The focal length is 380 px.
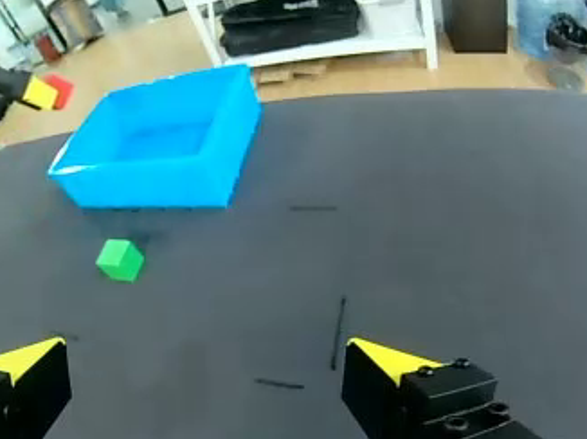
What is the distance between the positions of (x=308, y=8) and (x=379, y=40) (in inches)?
15.19

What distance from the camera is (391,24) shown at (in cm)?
157.1

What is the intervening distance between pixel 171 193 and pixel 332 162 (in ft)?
0.551

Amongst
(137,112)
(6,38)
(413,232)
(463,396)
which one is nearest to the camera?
(463,396)

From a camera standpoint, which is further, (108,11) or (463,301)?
(108,11)

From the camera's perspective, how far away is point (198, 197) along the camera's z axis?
0.375m

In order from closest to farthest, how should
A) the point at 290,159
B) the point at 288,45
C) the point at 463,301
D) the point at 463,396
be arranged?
the point at 463,396 < the point at 463,301 < the point at 290,159 < the point at 288,45

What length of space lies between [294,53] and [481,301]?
1.744 metres

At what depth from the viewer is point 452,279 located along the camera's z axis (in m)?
0.278

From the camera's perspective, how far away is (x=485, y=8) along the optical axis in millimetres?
1483

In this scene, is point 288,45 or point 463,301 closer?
point 463,301

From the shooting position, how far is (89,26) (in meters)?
3.253

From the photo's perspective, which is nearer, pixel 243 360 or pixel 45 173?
pixel 243 360

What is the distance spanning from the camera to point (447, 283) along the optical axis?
10.95 inches

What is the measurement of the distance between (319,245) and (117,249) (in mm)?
192

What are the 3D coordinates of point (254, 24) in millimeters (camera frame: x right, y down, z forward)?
(-161, -984, 1741)

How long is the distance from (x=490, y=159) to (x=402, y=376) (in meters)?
0.326

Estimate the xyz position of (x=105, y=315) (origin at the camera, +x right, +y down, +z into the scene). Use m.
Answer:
(-0.178, 0.095, 0.327)

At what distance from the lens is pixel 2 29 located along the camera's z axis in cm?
286.0

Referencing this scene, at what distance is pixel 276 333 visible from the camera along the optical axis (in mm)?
286

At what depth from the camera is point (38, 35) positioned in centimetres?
309.2

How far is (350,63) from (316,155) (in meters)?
1.639

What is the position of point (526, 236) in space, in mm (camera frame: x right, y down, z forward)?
(201, 15, 282)
